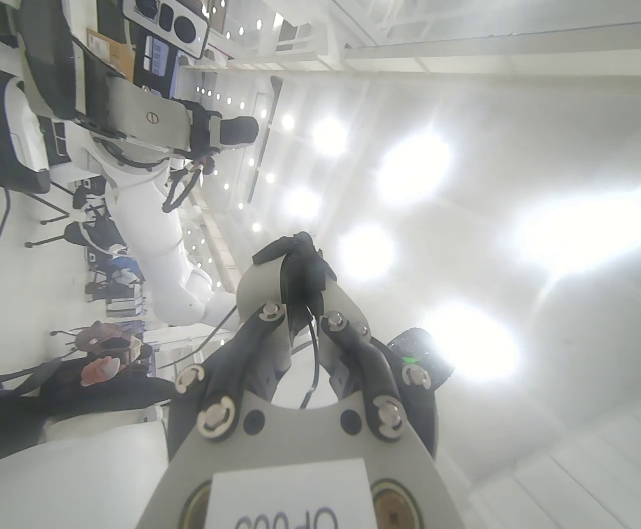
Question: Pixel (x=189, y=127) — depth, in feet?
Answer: 0.6

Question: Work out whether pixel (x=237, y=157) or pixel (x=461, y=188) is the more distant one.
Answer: pixel (x=237, y=157)

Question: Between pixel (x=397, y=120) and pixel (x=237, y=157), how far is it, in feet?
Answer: 14.4

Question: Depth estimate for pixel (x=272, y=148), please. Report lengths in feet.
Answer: 18.7

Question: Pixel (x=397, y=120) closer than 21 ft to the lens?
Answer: Yep.

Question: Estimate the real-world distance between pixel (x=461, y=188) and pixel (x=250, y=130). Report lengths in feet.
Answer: 12.3

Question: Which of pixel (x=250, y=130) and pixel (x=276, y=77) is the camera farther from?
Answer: pixel (x=276, y=77)

